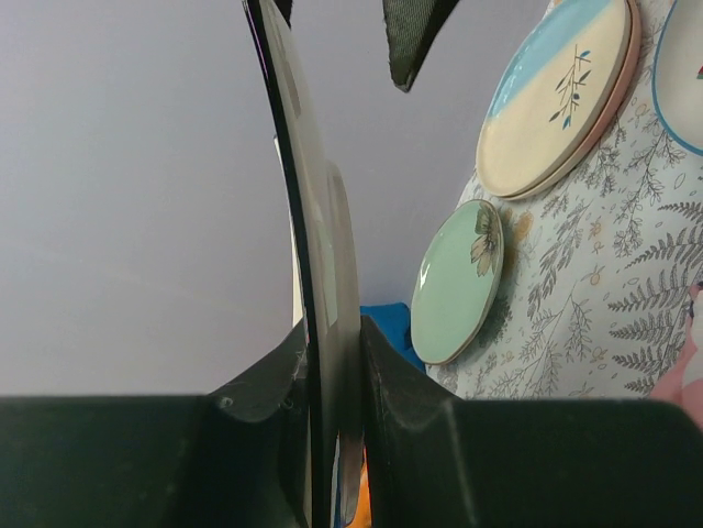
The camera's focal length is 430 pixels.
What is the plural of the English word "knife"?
Knives
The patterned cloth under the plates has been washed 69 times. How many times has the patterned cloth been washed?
The patterned cloth has been washed 69 times.
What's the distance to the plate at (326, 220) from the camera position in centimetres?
11.1 cm.
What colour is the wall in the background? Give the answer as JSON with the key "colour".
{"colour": "grey"}
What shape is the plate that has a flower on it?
Round
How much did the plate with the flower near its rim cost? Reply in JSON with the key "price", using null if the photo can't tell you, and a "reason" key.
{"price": null, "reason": "The photo doesn't show what the plate cost."}
